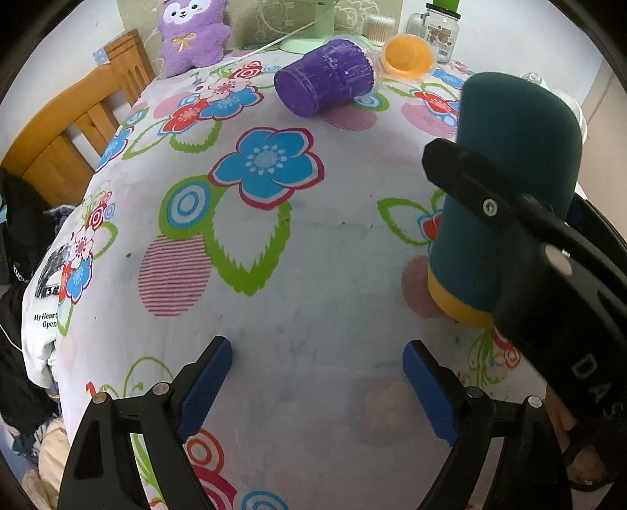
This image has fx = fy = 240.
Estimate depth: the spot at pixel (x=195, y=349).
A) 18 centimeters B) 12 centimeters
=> B
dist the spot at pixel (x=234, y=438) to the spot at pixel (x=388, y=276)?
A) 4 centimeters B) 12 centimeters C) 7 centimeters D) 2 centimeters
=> B
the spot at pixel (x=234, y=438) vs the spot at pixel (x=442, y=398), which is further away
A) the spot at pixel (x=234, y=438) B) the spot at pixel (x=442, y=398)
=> A
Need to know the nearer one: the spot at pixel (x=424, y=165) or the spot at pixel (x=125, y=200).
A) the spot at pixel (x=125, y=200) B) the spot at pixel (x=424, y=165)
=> B
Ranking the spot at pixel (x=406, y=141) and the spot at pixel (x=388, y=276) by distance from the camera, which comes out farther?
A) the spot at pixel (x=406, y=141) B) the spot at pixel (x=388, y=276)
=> A
